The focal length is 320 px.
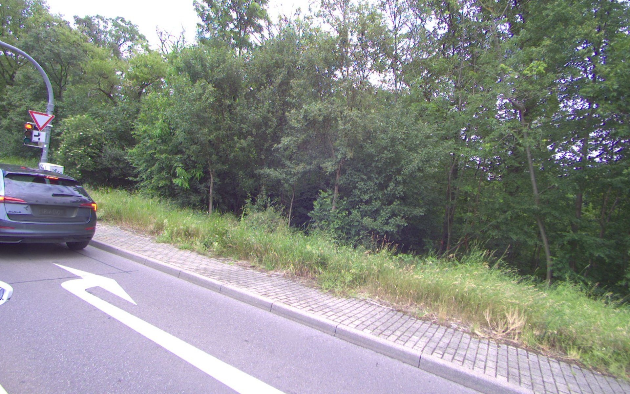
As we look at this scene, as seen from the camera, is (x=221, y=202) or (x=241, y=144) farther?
(x=221, y=202)

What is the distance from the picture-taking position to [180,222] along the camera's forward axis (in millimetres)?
8268

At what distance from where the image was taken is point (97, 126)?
738 inches

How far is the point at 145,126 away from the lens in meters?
16.2

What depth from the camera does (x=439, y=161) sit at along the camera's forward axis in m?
9.90

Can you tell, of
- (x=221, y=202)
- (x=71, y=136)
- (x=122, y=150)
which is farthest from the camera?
(x=122, y=150)

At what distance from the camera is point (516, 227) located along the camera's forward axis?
417 inches

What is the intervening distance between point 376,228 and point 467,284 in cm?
482

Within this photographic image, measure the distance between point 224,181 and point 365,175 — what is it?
743 cm

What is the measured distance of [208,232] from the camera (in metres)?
7.44

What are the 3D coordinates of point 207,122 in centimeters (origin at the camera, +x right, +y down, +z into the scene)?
(-467, -344, 1387)

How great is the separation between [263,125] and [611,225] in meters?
12.8

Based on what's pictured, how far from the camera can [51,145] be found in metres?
20.0

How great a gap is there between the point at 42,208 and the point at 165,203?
930 cm

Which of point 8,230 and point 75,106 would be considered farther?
point 75,106

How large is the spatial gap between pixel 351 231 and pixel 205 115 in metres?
7.54

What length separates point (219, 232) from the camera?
24.2 feet

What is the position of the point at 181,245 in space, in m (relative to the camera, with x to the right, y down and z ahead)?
(-3.13, 0.89, 7.48)

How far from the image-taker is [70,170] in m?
17.5

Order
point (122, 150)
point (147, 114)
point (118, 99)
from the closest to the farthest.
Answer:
1. point (147, 114)
2. point (122, 150)
3. point (118, 99)

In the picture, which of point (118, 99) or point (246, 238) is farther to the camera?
point (118, 99)

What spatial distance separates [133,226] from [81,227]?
3397 millimetres

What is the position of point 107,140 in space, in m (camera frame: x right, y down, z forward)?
(-12.02, -3.61, 18.62)
